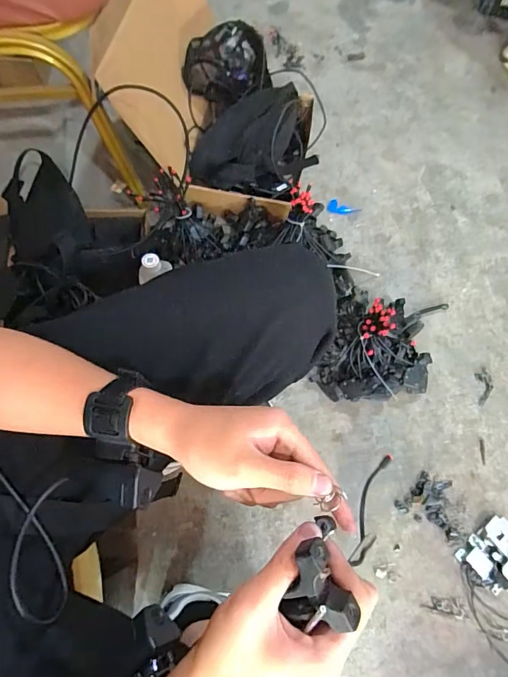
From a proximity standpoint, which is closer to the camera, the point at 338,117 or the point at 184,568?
the point at 184,568

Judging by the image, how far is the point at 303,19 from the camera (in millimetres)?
1346

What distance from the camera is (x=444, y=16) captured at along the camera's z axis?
4.375 feet

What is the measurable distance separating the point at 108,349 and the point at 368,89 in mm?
1227

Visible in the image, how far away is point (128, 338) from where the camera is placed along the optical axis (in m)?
0.382

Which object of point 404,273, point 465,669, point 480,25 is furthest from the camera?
point 480,25

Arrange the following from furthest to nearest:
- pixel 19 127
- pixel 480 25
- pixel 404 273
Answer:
pixel 480 25
pixel 19 127
pixel 404 273

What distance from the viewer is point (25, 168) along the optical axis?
1055mm

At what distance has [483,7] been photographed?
52.83 inches

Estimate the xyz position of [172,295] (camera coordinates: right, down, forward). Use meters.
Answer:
(-0.079, -0.042, 0.406)

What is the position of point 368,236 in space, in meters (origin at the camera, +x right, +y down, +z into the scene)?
(0.283, -0.250, 1.005)

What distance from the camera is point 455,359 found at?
34.77 inches

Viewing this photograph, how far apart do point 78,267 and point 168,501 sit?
18.01 inches

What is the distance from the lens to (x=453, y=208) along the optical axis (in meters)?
1.047

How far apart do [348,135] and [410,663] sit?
1.224 m

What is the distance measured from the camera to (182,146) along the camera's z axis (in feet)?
2.986

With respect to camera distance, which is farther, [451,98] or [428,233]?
[451,98]

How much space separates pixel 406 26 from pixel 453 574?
1532 millimetres

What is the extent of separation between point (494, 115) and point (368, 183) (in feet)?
1.591

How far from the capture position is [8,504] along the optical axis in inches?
14.34

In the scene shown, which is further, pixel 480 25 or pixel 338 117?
pixel 480 25

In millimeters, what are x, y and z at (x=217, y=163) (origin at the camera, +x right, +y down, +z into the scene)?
(-83, -408, 968)

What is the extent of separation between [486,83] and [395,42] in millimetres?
305
